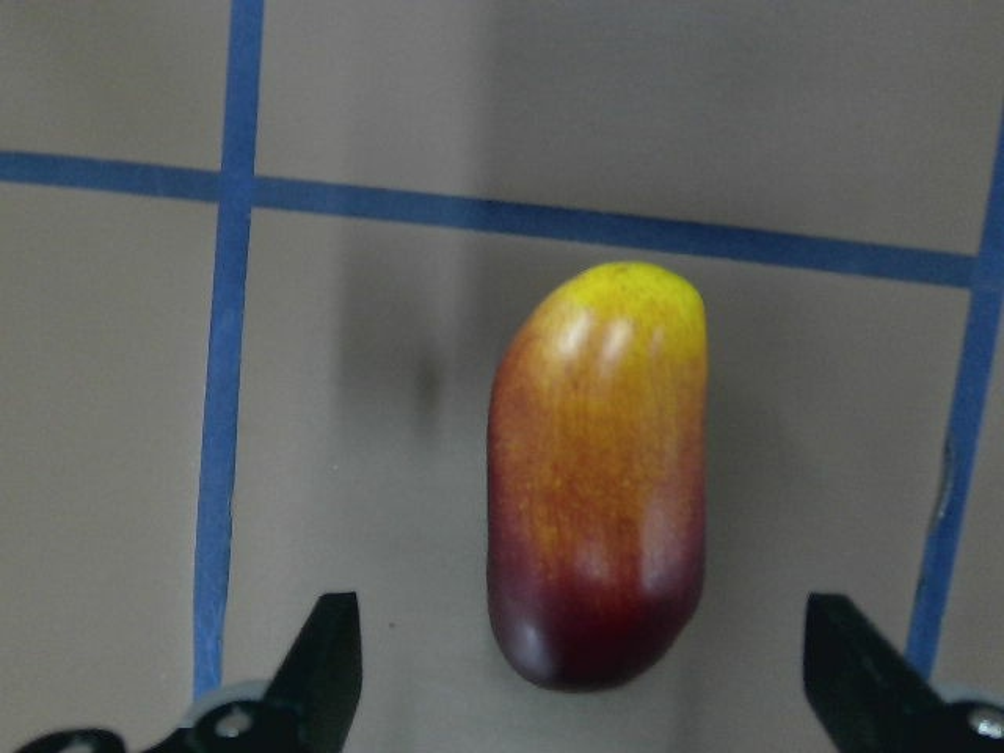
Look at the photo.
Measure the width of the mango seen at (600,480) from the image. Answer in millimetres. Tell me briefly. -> Around 55 mm across.
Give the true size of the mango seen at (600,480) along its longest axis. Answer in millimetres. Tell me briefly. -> It's 109 mm long.
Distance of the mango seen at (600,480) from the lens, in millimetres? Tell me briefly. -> Somewhere near 176 mm.
